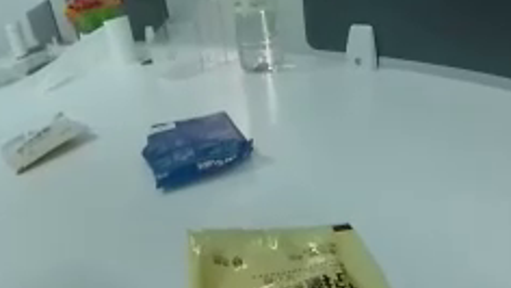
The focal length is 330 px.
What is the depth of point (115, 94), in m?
0.483
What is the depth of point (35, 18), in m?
1.688
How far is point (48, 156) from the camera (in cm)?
31.6
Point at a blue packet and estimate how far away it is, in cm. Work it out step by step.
Position in the image: (185, 150)
Edges: (148, 164), (240, 129)
Size in pixels = sqrt((240 - 148)^2 + (164 - 129)^2) = 98 px
Physical size ≈ 8.1 cm
Depth = focal length * physical size / size in pixels = 330 * 8.1 / 98 = 27.3 cm
